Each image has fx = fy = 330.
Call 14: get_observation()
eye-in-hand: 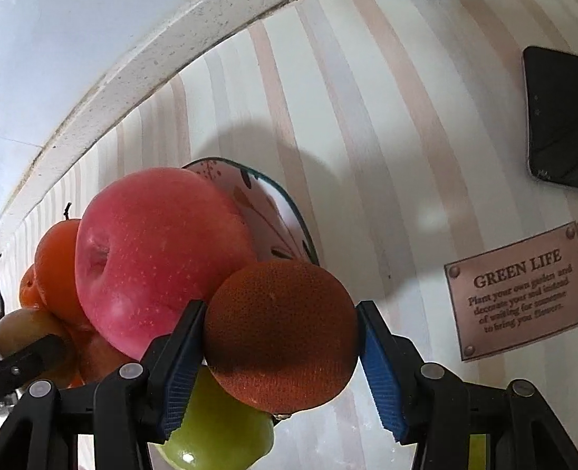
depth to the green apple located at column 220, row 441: 10.8 centimetres.
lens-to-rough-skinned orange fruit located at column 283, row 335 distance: 9.1 centimetres.
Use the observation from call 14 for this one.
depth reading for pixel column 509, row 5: 12.3 centimetres.
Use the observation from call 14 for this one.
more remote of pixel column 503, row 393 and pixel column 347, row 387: Pixel column 347, row 387.
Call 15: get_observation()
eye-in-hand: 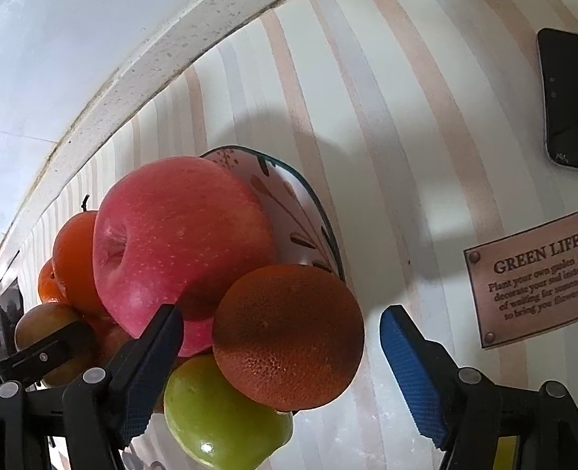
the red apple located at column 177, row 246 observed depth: 12.2 centimetres.
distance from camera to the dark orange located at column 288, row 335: 9.5 centimetres.
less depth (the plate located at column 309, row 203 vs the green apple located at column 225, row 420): The green apple.
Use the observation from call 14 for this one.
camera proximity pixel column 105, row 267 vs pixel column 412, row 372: Pixel column 412, row 372.
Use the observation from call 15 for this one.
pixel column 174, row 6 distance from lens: 19.2 centimetres.
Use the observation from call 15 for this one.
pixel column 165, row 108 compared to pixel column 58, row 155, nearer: Pixel column 165, row 108.
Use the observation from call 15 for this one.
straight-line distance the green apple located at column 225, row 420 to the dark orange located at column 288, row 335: 5.1 centimetres.
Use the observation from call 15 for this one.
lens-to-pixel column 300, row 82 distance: 18.5 centimetres.
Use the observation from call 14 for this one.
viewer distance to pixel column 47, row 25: 15.5 centimetres.
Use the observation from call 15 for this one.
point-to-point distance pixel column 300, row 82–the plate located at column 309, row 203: 8.8 centimetres.
